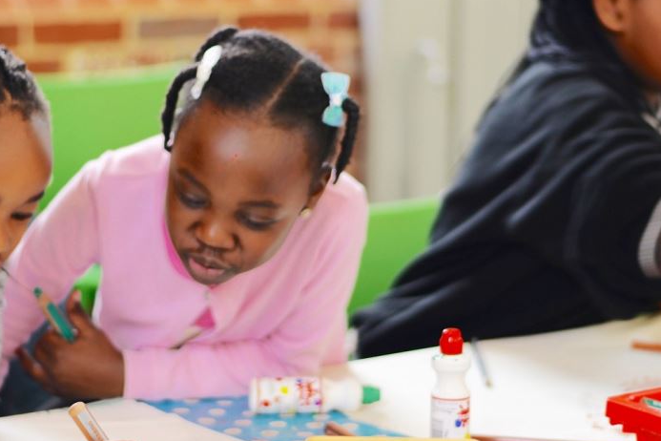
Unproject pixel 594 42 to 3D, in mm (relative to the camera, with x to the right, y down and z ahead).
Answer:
(339, -228, 2206)

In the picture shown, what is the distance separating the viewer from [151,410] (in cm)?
166

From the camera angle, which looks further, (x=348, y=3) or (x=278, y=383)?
(x=348, y=3)

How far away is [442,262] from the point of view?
7.06ft

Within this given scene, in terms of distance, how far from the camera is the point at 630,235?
6.34ft

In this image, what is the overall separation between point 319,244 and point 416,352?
0.16 metres

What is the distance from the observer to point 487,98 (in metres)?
3.83

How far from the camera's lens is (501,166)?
6.93 ft

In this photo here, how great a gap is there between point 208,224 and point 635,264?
527 millimetres

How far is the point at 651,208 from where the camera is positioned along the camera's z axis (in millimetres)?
1929

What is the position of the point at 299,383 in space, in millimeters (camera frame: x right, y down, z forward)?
(-31, 159, 1671)

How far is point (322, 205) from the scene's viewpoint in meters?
1.89

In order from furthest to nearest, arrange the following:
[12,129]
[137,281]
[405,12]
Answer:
[405,12], [137,281], [12,129]

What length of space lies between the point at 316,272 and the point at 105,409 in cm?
32

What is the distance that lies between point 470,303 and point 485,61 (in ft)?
5.86

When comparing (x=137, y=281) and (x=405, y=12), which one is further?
(x=405, y=12)

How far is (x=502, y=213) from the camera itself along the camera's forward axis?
2.10 meters

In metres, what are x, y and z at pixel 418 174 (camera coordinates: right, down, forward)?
(0.19, -0.10, 3.77)

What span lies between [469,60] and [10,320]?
2033 mm

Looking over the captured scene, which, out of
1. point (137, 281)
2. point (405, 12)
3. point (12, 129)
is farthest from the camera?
point (405, 12)

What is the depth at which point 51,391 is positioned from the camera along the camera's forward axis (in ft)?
6.05

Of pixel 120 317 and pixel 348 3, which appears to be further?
pixel 348 3

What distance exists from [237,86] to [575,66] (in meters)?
0.57
